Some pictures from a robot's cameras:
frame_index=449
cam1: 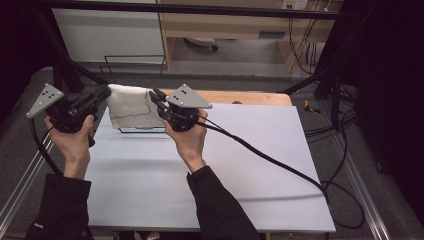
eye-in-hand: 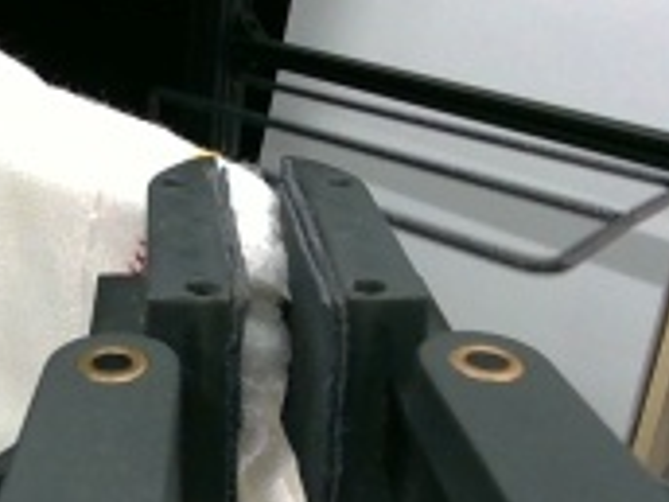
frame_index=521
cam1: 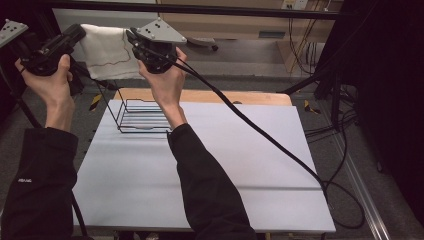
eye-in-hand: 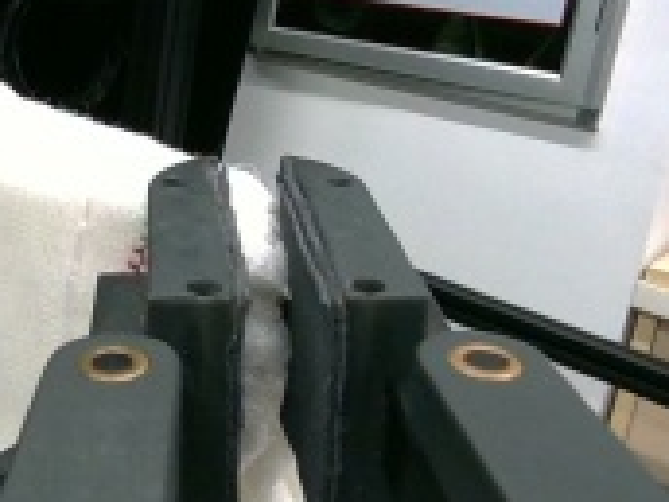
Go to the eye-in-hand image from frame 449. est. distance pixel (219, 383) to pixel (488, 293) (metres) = 1.5
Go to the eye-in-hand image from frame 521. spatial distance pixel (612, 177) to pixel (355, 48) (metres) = 0.4
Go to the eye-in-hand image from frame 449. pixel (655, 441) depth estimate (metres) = 1.5
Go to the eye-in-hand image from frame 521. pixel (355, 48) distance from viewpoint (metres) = 1.4
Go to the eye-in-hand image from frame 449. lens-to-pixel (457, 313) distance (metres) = 1.6
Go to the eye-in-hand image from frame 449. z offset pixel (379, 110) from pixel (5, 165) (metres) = 1.4
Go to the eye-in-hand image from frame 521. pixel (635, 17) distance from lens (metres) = 1.2
